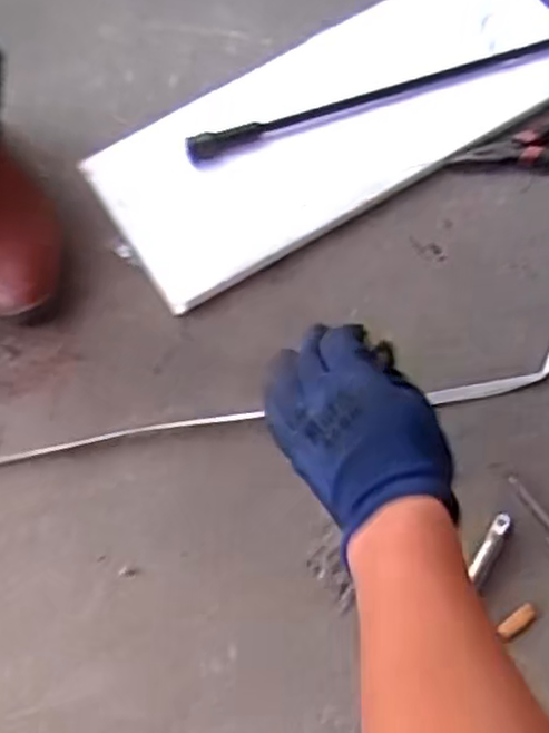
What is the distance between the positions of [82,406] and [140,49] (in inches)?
13.86

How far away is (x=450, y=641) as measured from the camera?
33.9 centimetres

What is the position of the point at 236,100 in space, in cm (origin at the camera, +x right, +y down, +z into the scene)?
(-3.4, -23.1, 71.8)

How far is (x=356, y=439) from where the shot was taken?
455 millimetres

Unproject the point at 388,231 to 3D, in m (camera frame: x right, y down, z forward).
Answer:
(0.093, -0.111, 0.685)

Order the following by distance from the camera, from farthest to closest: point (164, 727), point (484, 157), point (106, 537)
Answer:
point (484, 157), point (106, 537), point (164, 727)

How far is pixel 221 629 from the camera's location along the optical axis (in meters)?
0.56

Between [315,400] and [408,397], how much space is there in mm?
53

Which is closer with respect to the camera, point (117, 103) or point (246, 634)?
point (246, 634)

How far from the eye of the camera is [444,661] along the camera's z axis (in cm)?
32.7

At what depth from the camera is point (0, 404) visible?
633 mm

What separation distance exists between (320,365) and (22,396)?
268mm

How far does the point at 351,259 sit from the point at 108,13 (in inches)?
12.98

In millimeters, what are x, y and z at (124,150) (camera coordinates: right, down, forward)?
(-131, -186, 707)

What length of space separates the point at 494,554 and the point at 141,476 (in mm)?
259

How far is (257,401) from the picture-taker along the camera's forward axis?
0.64m

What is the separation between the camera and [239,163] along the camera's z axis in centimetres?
71.5

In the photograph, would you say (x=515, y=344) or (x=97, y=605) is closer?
(x=97, y=605)

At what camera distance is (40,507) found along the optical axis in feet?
1.98

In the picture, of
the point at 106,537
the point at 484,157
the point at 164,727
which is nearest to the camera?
the point at 164,727

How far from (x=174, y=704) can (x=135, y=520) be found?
13.1cm

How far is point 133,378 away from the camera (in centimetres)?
64.6

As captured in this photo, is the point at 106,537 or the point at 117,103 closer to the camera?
the point at 106,537
